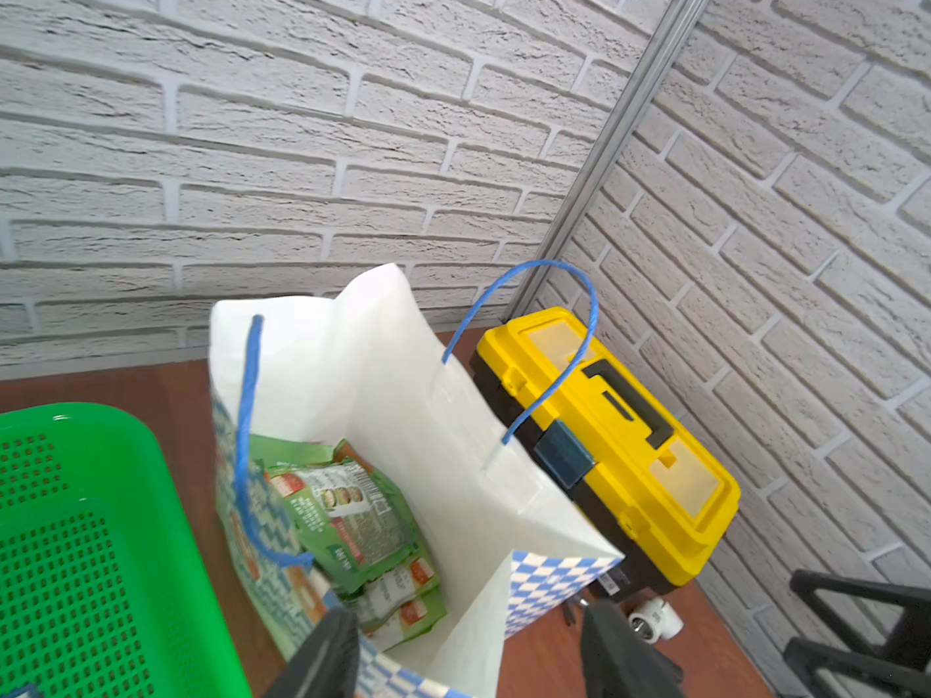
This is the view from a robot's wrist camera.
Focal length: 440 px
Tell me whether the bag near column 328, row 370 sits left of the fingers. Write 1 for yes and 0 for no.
1
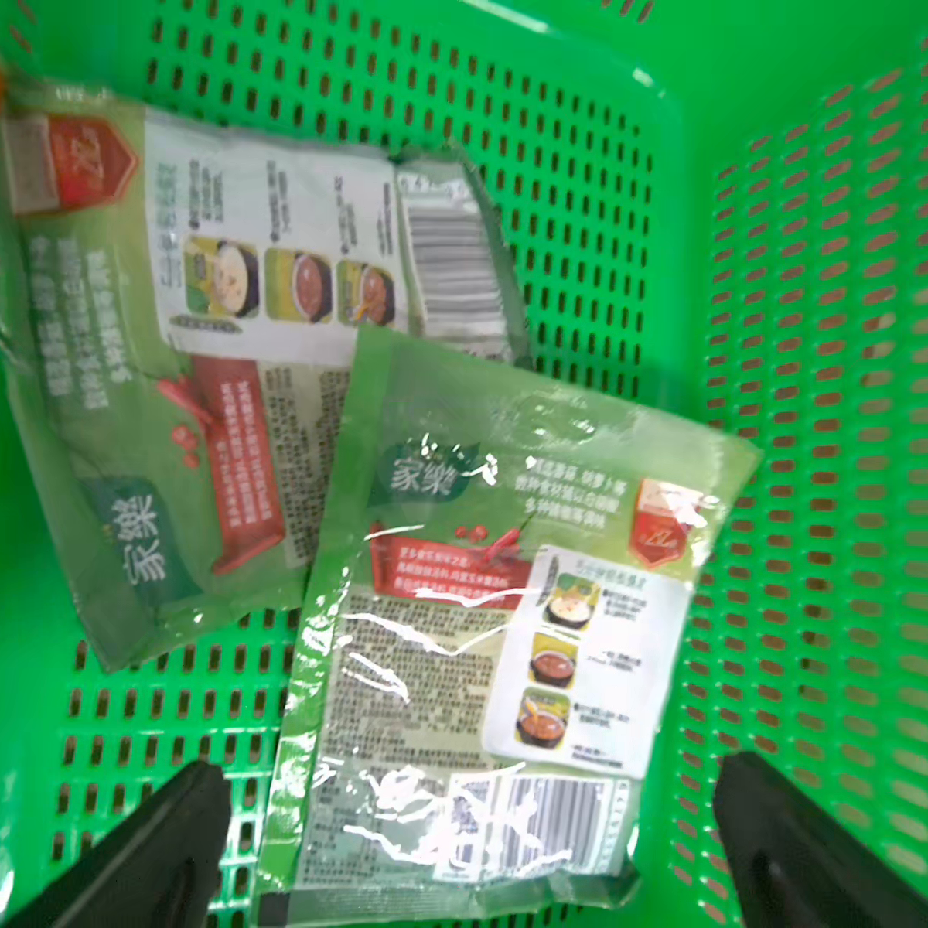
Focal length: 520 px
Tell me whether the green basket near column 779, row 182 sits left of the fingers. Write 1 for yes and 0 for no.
0
